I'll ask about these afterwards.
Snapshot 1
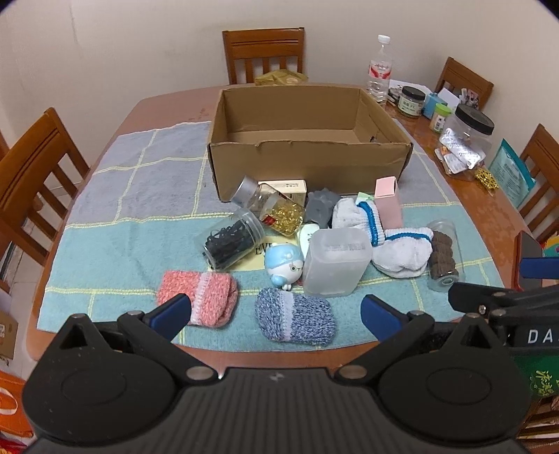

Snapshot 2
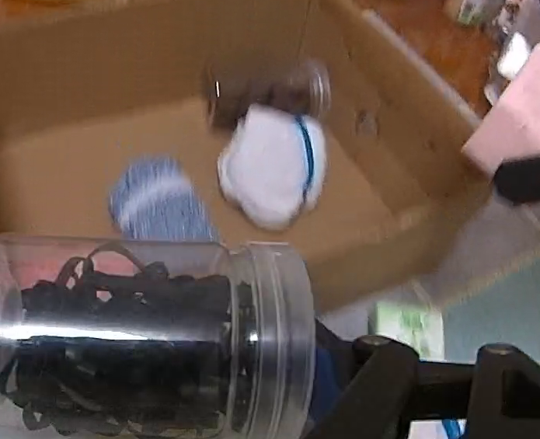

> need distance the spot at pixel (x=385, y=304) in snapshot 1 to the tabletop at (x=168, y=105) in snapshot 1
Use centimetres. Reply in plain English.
Somewhere around 77.6 centimetres.
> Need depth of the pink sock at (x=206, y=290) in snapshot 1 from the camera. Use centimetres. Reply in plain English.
27.1 centimetres.
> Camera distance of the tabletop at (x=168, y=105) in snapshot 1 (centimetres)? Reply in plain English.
The camera is 65.5 centimetres from the tabletop at (x=168, y=105) in snapshot 1.
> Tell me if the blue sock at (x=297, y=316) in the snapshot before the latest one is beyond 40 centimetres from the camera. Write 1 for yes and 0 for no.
0
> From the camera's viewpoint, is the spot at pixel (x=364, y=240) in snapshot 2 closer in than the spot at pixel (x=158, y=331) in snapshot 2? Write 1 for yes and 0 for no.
0
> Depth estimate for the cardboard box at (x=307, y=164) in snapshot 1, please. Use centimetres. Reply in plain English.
Depth: 34.9 centimetres.
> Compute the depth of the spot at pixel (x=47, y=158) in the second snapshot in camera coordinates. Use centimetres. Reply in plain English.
I'd estimate 40.2 centimetres.
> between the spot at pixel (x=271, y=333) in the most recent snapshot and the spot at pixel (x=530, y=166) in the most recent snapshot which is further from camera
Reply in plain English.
Looks like the spot at pixel (x=530, y=166) in the most recent snapshot.
